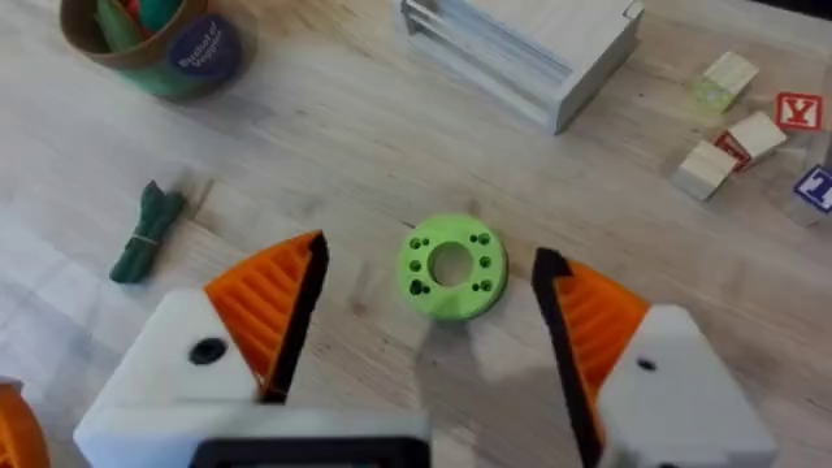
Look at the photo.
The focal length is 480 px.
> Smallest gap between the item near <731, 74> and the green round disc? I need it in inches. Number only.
8.2
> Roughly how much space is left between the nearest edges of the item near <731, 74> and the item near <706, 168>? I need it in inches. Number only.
1.8
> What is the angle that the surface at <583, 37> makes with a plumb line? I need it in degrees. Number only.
89
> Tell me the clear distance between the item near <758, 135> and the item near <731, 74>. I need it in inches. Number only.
0.8
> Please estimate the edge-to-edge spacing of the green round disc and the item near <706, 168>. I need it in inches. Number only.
5.7
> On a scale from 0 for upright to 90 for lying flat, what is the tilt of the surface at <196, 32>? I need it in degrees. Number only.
7
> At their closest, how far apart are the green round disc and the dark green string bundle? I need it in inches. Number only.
8.9
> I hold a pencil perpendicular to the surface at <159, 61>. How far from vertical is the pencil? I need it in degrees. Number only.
85
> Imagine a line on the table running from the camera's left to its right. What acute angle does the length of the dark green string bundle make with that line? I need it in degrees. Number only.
68
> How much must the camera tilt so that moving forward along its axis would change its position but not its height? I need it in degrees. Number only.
71
